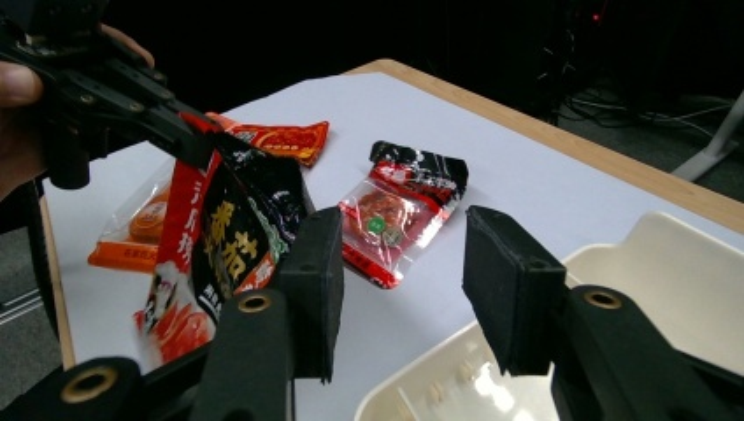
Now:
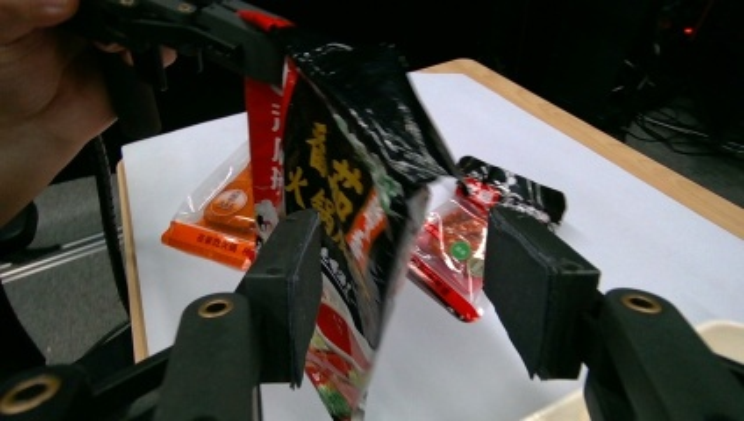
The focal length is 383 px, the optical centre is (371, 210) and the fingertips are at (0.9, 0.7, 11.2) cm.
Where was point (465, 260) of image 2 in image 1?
[381, 233]
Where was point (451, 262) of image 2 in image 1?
[369, 236]
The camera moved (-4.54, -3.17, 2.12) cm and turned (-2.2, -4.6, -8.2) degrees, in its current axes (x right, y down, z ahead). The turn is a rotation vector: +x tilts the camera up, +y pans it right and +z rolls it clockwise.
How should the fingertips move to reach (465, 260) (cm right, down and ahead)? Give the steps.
In image 1: (381, 233)
Lens distortion: small
Without the rotation = (381, 233) rotated by (2.2, 4.6, 8.2) degrees = (409, 222)
Disparity in x = 409 − 465 = -56 px
Pixels from centre = 409 − 371 = 38 px
Depth = (focal length × move right − pixels from centre × move ahead) ÷ disparity = (383 × (-4.54) − 38 × 2.12) ÷ (-56) = (-1738.82 − 80.56) ÷ (-56) = -1819.38 ÷ (-56) = 32.5 cm
Right of the camera = (x − centre x) × depth ÷ focal length = (465 − 371) × 32.5 ÷ 383 = 8.0 cm
Down from the camera = (y − centre y) × depth ÷ focal length = (260 − 210) × 32.5 ÷ 383 = 4.2 cm
Offset = (right, down, depth) − fingertips = (8.0, 4.2, 32.5) − (0.9, 0.7, 11.2) = (7.1, 3.5, 21.3) cm
Between the fingers? no
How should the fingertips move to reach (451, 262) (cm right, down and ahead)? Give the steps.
In image 1: (369, 236)
Lens distortion: small
Without the rotation = (369, 236) rotated by (2.2, 4.6, 8.2) degrees = (397, 223)
Disparity in x = 397 − 451 = -54 px
Pixels from centre = 397 − 371 = 26 px
Depth = (focal length × move right − pixels from centre × move ahead) ÷ disparity = (383 × (-4.54) − 26 × 2.12) ÷ (-54) = (-1738.82 − 55.12) ÷ (-54) = -1793.94 ÷ (-54) = 33.2 cm
Right of the camera = (x − centre x) × depth ÷ focal length = (451 − 371) × 33.2 ÷ 383 = 6.9 cm
Down from the camera = (y − centre y) × depth ÷ focal length = (262 − 210) × 33.2 ÷ 383 = 4.5 cm
Offset = (right, down, depth) − fingertips = (6.9, 4.5, 33.2) − (0.9, 0.7, 11.2) = (6.0, 3.8, 22.0) cm
Between the fingers? no
